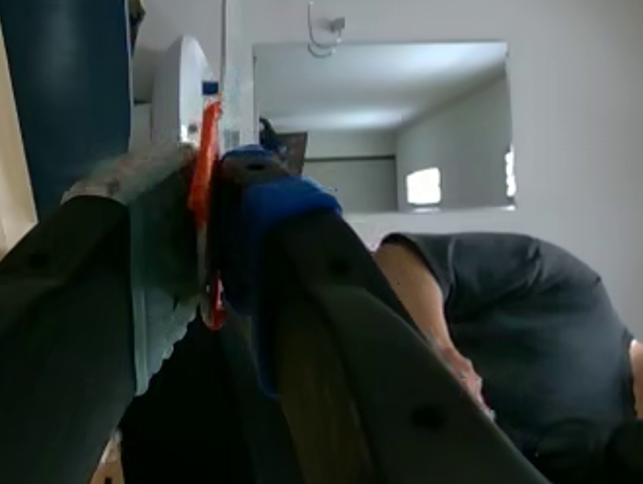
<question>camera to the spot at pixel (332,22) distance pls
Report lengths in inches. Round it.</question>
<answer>109</answer>
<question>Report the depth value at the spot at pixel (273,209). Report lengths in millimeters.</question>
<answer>101</answer>
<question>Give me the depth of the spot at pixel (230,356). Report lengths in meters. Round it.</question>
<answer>1.02</answer>
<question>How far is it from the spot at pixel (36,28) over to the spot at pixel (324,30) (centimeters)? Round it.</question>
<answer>231</answer>
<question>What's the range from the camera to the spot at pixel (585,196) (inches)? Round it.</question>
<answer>111</answer>
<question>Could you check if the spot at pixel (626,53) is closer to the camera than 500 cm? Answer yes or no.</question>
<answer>yes</answer>
